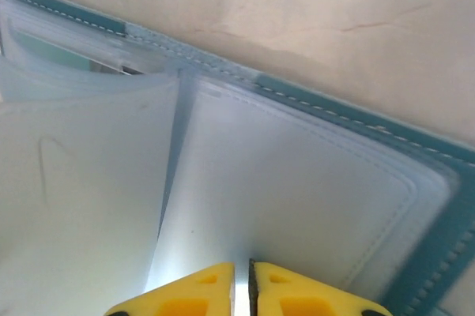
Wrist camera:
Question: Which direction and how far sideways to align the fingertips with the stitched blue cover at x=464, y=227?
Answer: right 0.049 m

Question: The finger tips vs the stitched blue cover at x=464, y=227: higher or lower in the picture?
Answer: lower

